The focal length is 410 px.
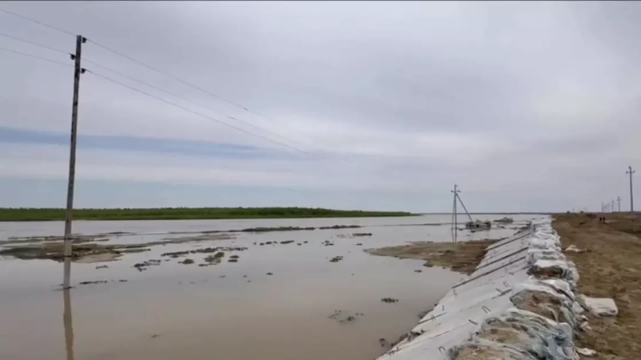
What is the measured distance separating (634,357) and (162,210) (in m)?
80.9

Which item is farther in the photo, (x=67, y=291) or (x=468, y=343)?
(x=67, y=291)

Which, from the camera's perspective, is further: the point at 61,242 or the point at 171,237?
the point at 171,237

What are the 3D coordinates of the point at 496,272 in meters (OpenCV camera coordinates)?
(4.37, 2.31, 10.15)

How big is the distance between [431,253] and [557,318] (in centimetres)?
1489

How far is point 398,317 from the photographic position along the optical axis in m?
8.08

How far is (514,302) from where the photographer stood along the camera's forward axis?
4.85m

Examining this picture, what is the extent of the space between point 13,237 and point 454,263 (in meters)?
28.3

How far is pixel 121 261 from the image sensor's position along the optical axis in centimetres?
1595

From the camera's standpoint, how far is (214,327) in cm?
729

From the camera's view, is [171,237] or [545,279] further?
[171,237]

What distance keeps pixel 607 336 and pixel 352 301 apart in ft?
17.9

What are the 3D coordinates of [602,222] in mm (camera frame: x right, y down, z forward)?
(19357, 2942, 28000)

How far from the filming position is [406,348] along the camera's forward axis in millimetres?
5406

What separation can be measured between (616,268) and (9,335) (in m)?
11.7

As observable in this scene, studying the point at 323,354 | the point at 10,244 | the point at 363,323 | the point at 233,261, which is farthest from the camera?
the point at 10,244

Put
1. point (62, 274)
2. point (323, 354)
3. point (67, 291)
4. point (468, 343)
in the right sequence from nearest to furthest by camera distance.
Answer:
point (468, 343), point (323, 354), point (67, 291), point (62, 274)

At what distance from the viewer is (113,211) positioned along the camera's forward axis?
248 feet

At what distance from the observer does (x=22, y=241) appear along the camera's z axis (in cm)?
2394

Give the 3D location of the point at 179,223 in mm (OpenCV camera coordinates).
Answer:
(-17512, 5362, 50438)

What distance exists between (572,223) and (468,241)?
902cm

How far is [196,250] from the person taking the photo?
20422 millimetres

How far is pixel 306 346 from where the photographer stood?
20.8 feet
